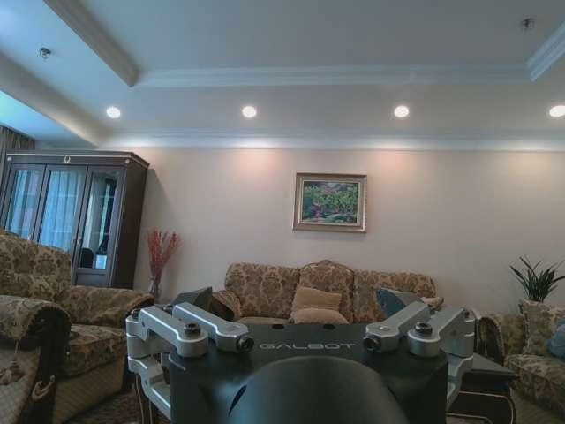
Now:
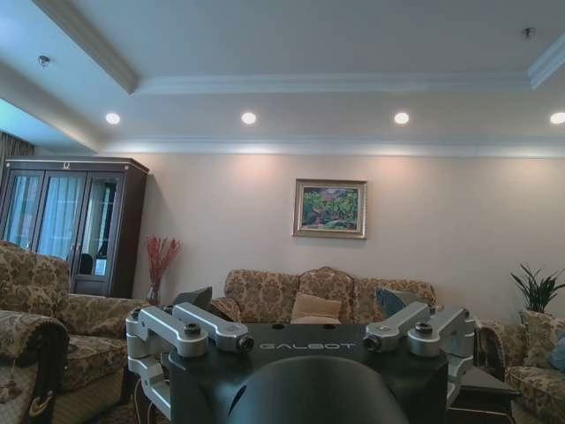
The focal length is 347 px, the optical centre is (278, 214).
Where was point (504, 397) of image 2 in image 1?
[504, 380]
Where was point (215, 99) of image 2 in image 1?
[216, 92]
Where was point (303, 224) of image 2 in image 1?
[303, 218]
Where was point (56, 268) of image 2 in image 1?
[58, 258]
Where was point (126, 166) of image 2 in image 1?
[127, 160]
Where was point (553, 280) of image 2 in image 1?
[552, 272]
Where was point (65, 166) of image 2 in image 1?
[66, 160]
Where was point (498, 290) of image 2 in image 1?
[497, 283]
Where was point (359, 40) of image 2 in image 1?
[359, 31]
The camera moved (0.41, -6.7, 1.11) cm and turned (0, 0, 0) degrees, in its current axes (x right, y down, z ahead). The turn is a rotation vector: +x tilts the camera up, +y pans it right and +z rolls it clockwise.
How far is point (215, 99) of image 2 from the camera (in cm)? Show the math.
In image 1: (216, 92)
Lens distortion: small
Corrected for the turn = (216, 92) rotated by (0, 0, 0) degrees = (216, 92)
Shift in y = 92 - 99 = -7 px, too small to triangulate
Depth by eye ≈ 327.7 cm
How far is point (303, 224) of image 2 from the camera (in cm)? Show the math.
In image 1: (303, 218)
Lens distortion: small
Corrected for the turn = (303, 218) rotated by (0, 0, 0) degrees = (303, 218)
Shift in y = 218 - 224 = -6 px, too small to triangulate
Depth by eye ≈ 384.1 cm
